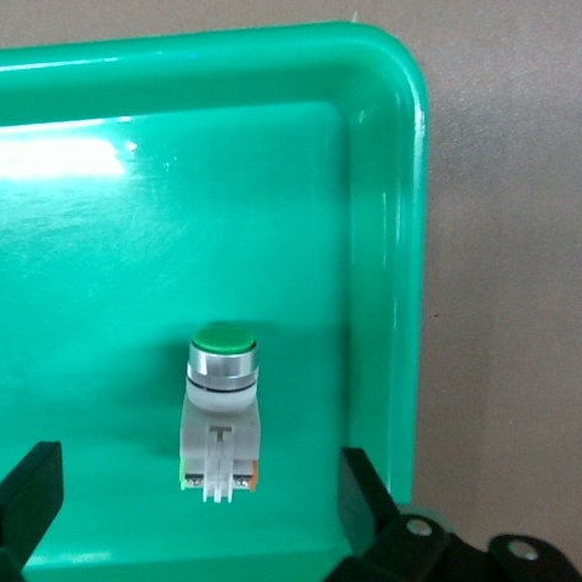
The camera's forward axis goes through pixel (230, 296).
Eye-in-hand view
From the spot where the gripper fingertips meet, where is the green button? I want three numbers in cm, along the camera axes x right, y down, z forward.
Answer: (0.6, -4.6, 1.8)
